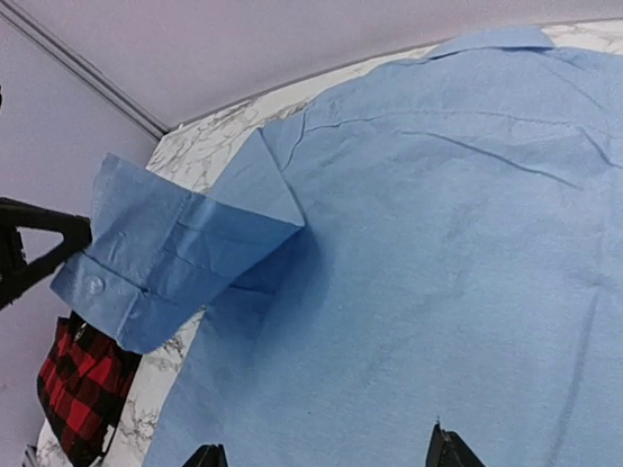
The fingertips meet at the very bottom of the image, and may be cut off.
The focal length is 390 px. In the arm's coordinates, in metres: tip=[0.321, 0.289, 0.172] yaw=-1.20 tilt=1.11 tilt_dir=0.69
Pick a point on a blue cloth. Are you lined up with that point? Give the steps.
Blue cloth: pixel (479, 276)
Going straight down, the gripper lands at: (455, 464)
Gap right in the image ≈ 0.037 m
Gap up in the image ≈ 0.122 m
Image right, in the arm's axes = (cos(yaw), sin(yaw)) = (cos(-1.20), sin(-1.20)) = (0.362, -0.932)
Image up, in the arm's axes = (-sin(yaw), cos(yaw)) = (0.932, 0.362)
Move = gap right × image right + gap up × image up = 0.037 × (0.362, -0.932) + 0.122 × (0.932, 0.362) = (0.127, 0.010) m
New position = tip + move = (0.321, 0.289) + (0.127, 0.010) = (0.448, 0.299) m
Length of the move = √(0.127² + 0.010²) = 0.127 m
Lined up (within 0.02 m)? 0.127 ≥ 0.02, so no
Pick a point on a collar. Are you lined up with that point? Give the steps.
Collar: pixel (522, 36)
Going straight down, the gripper lands at: (455, 464)
Gap right in the image ≈ 0.163 m
Gap up in the image ≈ 0.347 m
Image right, in the arm's axes = (cos(yaw), sin(yaw)) = (cos(-1.20), sin(-1.20)) = (0.362, -0.932)
Image up, in the arm's axes = (-sin(yaw), cos(yaw)) = (0.932, 0.362)
Move = gap right × image right + gap up × image up = 0.163 × (0.362, -0.932) + 0.347 × (0.932, 0.362) = (0.382, -0.026) m
New position = tip + move = (0.321, 0.289) + (0.382, -0.026) = (0.703, 0.263) m
Length of the move = √(0.382² + (-0.026)²) = 0.383 m
Lined up (within 0.02 m)? 0.383 ≥ 0.02, so no
